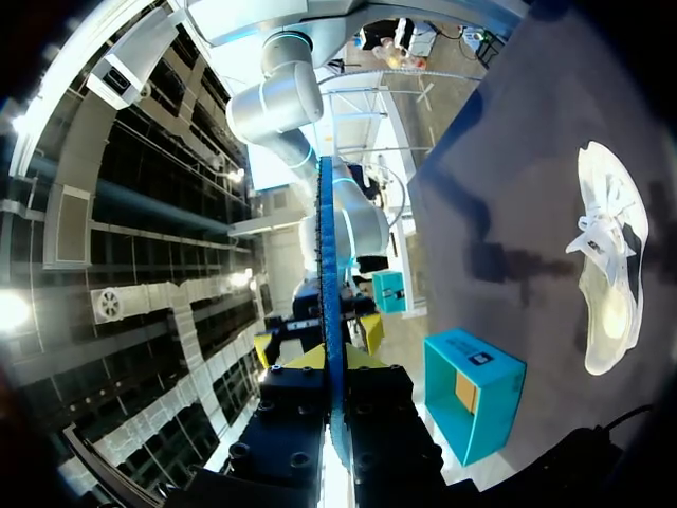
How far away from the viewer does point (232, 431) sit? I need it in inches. Its depth is about 209.4 in.
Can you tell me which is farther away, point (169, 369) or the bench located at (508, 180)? Point (169, 369) is further.
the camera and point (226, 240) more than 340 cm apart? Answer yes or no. yes
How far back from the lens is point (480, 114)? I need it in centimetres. Depth: 36.4 cm.
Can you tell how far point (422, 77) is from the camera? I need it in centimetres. About 163.5 cm from the camera.
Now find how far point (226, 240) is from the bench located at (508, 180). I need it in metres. Approximately 8.558 m.
